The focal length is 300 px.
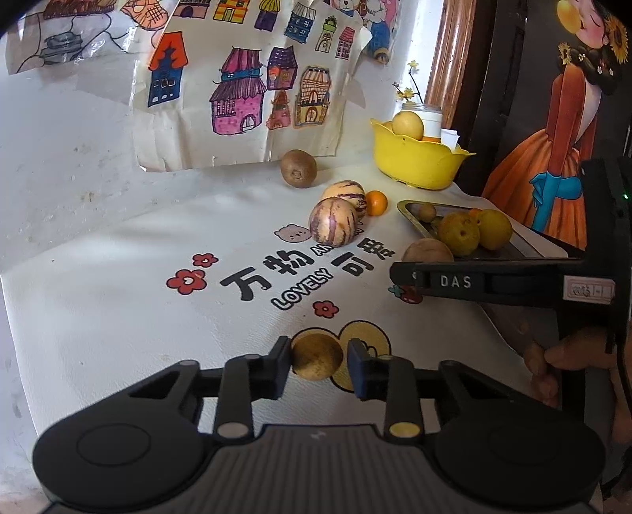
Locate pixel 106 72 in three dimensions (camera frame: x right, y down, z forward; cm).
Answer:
(-19.1, -18.3, 16.2)

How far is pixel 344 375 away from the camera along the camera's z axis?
0.542 feet

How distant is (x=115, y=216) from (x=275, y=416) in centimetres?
25.6

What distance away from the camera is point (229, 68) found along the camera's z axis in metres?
0.259

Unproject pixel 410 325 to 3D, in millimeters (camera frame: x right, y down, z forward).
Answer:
(69, 38, 211)

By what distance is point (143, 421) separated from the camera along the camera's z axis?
0.053 meters

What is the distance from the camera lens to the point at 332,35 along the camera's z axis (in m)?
0.337

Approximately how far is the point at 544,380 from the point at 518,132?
2.853ft

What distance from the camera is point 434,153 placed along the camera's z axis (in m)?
0.439

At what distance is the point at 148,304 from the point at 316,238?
0.161 meters

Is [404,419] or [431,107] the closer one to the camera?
[404,419]

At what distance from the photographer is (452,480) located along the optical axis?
0.039 meters

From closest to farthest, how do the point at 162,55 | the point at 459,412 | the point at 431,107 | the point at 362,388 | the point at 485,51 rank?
1. the point at 459,412
2. the point at 362,388
3. the point at 162,55
4. the point at 431,107
5. the point at 485,51

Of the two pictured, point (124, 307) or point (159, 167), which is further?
point (159, 167)

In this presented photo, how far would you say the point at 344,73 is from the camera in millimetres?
406

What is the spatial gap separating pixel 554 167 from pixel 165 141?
106.1cm

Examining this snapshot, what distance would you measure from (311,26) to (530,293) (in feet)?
1.368

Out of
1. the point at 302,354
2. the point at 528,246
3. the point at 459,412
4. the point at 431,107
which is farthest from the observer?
the point at 431,107

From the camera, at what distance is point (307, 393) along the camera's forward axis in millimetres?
151

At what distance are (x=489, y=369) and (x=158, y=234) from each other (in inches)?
12.03

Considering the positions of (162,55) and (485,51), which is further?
(485,51)

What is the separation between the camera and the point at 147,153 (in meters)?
0.233

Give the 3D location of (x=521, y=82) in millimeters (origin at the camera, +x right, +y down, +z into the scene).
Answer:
(602, -569, 566)
